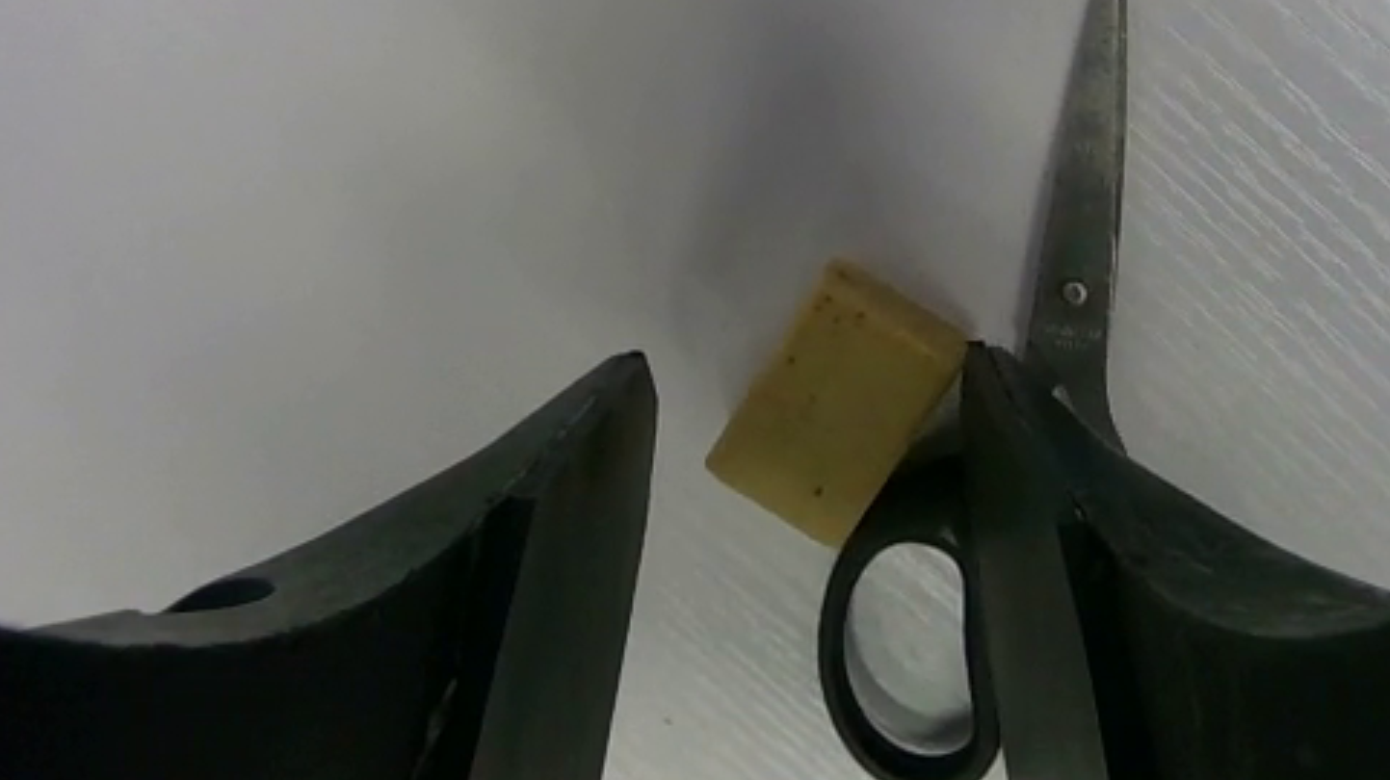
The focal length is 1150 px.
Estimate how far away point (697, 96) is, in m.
0.151
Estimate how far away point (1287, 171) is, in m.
0.137
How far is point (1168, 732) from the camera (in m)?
0.049
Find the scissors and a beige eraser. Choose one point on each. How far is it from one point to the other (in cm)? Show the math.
Scissors: at (920, 507), depth ≈ 15.6 cm
Beige eraser: at (862, 368), depth ≈ 14.9 cm
Offset across the image ≈ 2.1 cm
Depth offset = 15.6 - 14.9 = 0.7 cm
Total distance = √(offset across the image² + depth offset²) = √(2.1² + 0.7²) = 2.2 cm
